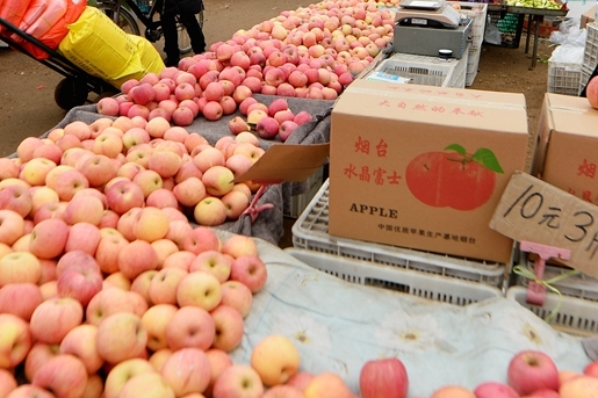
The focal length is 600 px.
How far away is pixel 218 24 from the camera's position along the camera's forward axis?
37.2ft

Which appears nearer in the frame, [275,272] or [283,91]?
[275,272]

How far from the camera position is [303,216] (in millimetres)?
2617

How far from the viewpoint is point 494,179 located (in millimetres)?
2130

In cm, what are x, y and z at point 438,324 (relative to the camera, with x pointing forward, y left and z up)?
(210, -49, -43)

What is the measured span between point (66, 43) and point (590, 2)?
7.85 m

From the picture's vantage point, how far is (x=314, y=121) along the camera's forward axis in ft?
12.3

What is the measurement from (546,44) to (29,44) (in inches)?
332

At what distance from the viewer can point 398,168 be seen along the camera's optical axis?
7.38ft

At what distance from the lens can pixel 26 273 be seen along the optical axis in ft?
6.98

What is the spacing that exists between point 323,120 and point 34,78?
5.98 m

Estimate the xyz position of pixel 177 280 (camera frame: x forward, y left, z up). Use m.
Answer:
(2.10, 0.42, -0.28)

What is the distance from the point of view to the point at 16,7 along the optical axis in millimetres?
5075

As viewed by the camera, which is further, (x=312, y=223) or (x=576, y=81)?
(x=576, y=81)

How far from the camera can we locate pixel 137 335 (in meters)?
1.89

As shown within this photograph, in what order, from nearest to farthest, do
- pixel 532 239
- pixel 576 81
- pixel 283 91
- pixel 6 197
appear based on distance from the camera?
pixel 532 239, pixel 6 197, pixel 283 91, pixel 576 81

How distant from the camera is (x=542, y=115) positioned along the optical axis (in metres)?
2.34

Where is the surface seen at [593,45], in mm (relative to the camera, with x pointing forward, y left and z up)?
(6465, -3272, 1711)

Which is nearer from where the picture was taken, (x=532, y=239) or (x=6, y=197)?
(x=532, y=239)

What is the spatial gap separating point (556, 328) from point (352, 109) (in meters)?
1.08

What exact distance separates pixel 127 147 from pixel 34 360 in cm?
160

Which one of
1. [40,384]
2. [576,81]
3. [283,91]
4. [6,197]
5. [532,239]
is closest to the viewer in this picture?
[40,384]

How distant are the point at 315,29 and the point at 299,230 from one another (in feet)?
11.5
